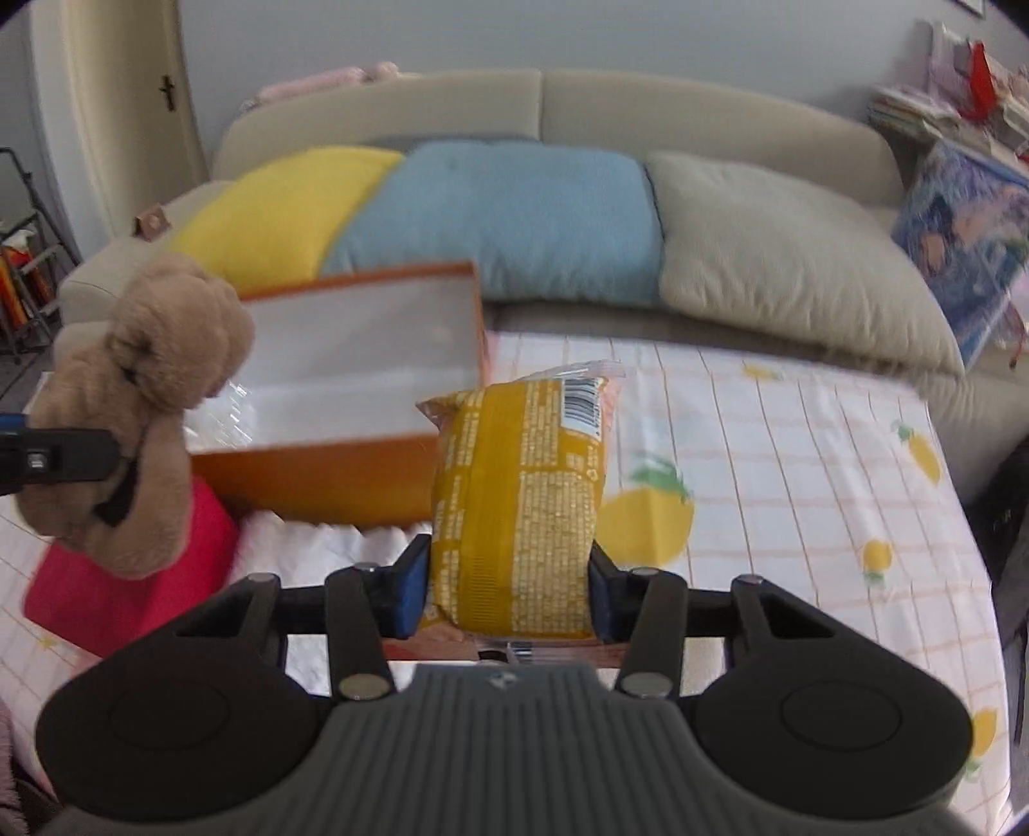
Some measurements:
### how wide the yellow packet at [523, 451] is? Answer in centimetres. Roughly is fine.
5 centimetres

### Need the farther of the lemon-print sheet at [809, 477] and the barcode at [580, 396] from the camera.
the lemon-print sheet

### Need to know the nearer one: the orange box at [352, 332] or the yellow packet at [523, 451].
the yellow packet

